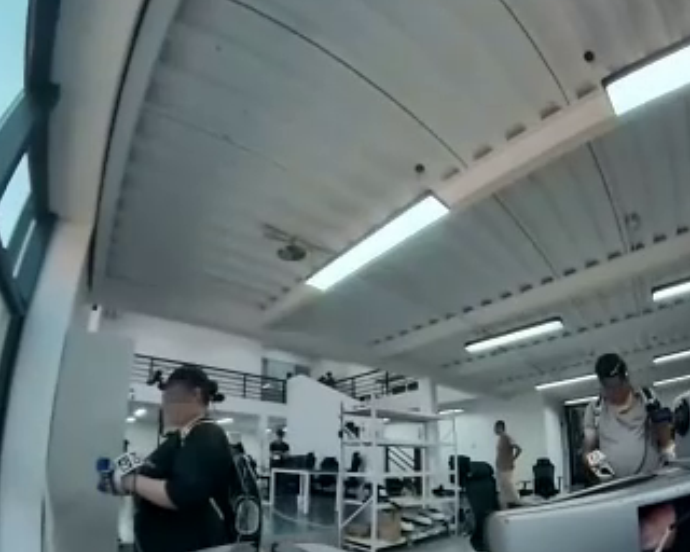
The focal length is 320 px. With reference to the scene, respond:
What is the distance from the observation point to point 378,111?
182.2cm

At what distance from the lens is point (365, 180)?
2.230m

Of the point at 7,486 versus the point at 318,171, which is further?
the point at 318,171

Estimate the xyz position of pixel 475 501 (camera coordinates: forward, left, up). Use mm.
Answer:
(2399, -1256, -1840)

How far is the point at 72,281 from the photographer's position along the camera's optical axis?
1.540m

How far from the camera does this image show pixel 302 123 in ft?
6.069

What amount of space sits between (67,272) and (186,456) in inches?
57.25

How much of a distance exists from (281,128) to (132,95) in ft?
2.581

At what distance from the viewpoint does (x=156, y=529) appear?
0.758 m

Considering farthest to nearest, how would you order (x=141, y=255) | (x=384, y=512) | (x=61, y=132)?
(x=384, y=512) → (x=141, y=255) → (x=61, y=132)

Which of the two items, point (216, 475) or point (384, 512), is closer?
point (216, 475)

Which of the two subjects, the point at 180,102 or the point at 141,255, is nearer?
the point at 180,102

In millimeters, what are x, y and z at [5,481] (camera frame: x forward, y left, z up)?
(786, 1582, -853)

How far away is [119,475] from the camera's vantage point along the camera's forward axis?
0.782m

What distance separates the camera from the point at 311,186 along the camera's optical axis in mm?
2240

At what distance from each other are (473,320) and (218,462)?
3575 mm

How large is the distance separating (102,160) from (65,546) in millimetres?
2071

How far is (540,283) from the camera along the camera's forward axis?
3.409 m

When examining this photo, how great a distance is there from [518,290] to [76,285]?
3.927m

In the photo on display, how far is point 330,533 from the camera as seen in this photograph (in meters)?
3.097

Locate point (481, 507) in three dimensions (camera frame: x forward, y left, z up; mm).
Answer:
(2319, -1293, -1848)

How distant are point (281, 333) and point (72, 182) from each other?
2774 mm

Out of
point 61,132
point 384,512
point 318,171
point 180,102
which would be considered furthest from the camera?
point 384,512
